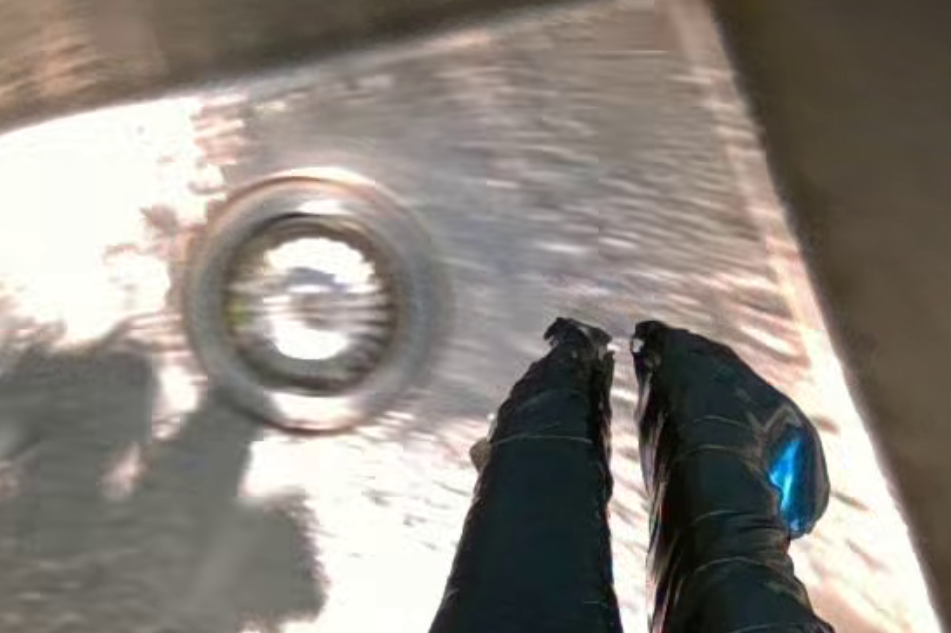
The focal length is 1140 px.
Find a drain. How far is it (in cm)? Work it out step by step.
Pixel: (313, 292)
Edges: (311, 173), (311, 429)
Apparent size = 429 − 173 = 256 px
True size ≈ 11.5 cm
Distance = focal length × true size ÷ apparent size = 1140 × 11.5 ÷ 256 = 51.2 cm
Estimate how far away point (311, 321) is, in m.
0.502
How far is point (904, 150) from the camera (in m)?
0.463
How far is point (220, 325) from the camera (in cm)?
49.1
